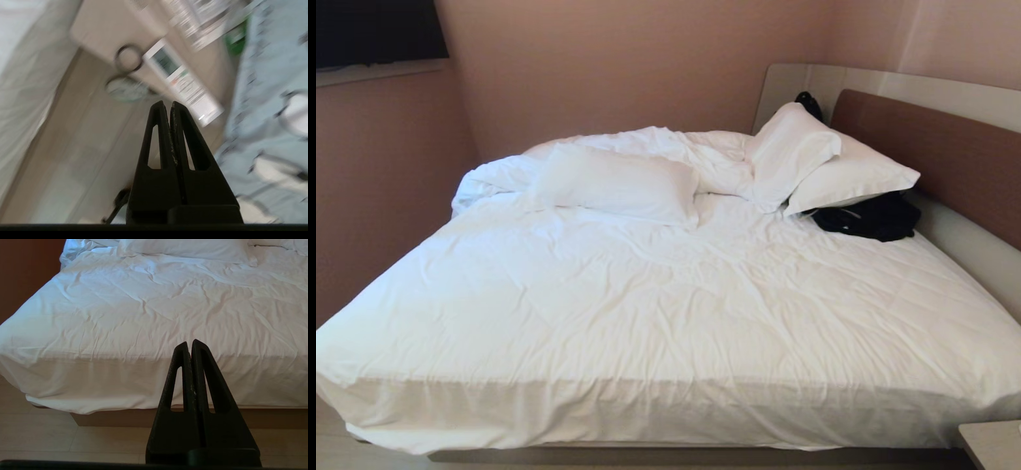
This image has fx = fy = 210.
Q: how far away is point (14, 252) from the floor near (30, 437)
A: 158.0 cm
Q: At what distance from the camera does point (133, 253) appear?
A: 125.5 cm
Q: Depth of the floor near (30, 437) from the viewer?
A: 110.0 cm
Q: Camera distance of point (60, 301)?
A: 88.1 cm
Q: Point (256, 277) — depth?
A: 95.6 cm
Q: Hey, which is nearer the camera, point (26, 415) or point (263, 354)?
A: Point (263, 354)
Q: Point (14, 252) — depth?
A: 184.0 cm
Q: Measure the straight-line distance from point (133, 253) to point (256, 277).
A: 72.2 cm
